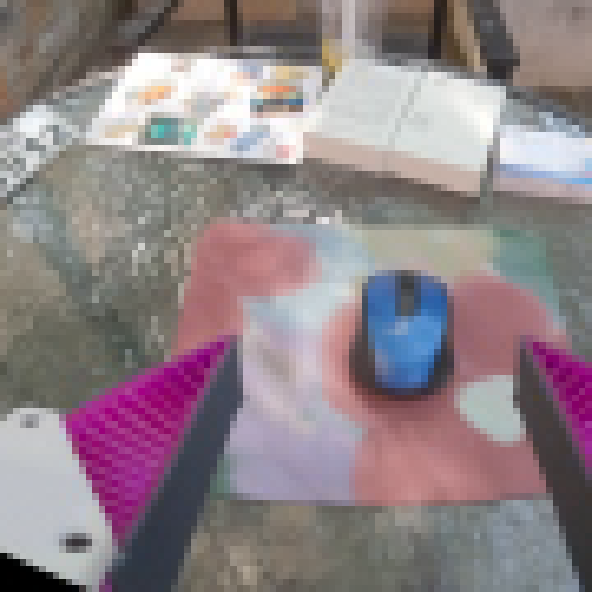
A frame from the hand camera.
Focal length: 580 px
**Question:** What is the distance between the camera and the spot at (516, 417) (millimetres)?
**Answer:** 331 millimetres

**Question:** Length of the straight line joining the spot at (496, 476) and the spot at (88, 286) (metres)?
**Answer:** 0.301 metres

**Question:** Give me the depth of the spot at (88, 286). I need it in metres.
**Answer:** 0.407 metres

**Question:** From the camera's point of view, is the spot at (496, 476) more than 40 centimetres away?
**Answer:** No

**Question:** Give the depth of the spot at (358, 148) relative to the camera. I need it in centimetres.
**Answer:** 44.6 centimetres

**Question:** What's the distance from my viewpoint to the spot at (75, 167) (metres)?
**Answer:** 0.480 metres

